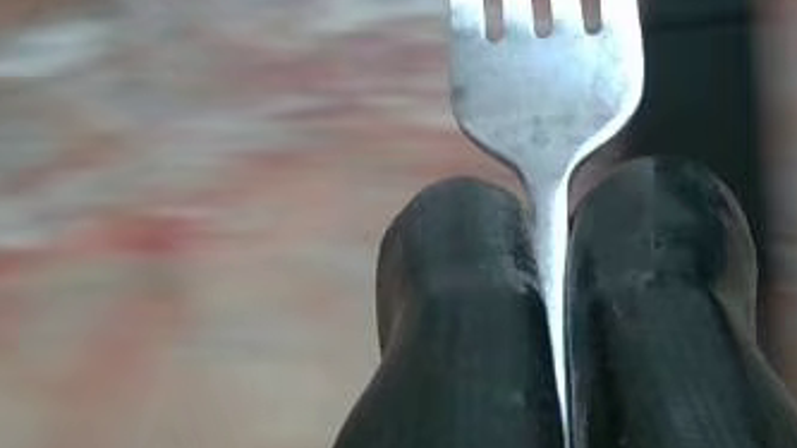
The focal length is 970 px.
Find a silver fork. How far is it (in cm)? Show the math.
Location: (539, 101)
Edges: (456, 110), (636, 106)
Apparent size = sqrt((636 - 456)^2 + (110 - 106)^2) = 180 px
Real size ≈ 2.1 cm
Distance = focal length * real size / apparent size = 970 * 2.1 / 180 = 11.3 cm
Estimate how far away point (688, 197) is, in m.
0.093
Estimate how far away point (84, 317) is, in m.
0.323
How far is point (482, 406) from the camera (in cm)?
6.6
